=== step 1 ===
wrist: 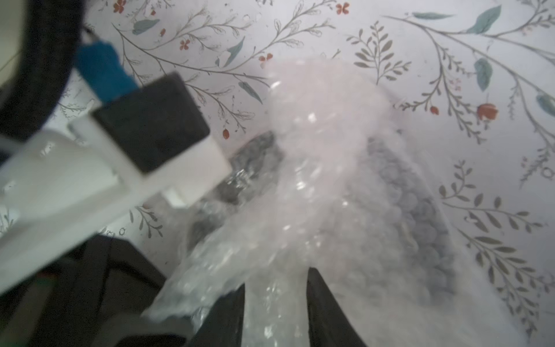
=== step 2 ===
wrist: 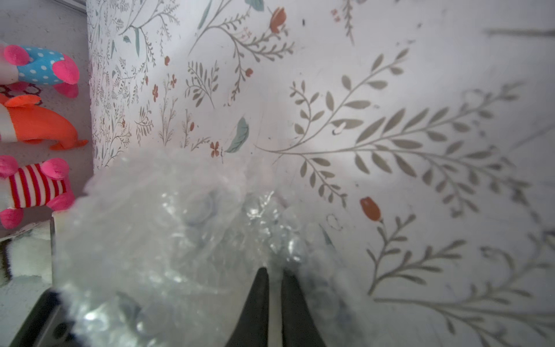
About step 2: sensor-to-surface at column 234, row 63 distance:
5.2 in.
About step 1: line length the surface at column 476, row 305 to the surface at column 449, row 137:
3.7 in.
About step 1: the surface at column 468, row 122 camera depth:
5.1 in.
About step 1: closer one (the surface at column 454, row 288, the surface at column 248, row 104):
The surface at column 454, row 288.
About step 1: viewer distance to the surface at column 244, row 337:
4.6 in.
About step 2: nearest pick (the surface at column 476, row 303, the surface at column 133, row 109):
The surface at column 476, row 303.
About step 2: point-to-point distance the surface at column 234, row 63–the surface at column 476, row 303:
6.2 in.
